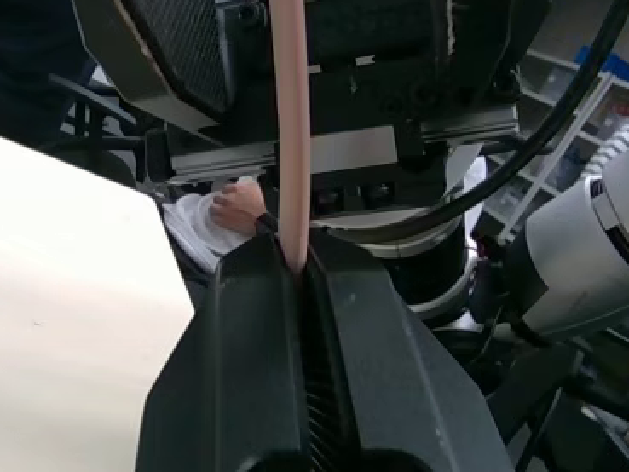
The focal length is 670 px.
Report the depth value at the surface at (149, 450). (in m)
The surface at (149, 450) sits about 0.063 m away.
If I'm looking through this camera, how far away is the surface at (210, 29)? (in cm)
Looks like 12.1 cm.
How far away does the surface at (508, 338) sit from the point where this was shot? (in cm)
The surface at (508, 338) sits about 32.9 cm away.
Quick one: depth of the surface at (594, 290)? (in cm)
It's about 29.6 cm away.
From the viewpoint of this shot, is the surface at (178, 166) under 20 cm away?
yes
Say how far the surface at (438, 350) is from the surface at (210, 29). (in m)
Looks like 0.077 m.
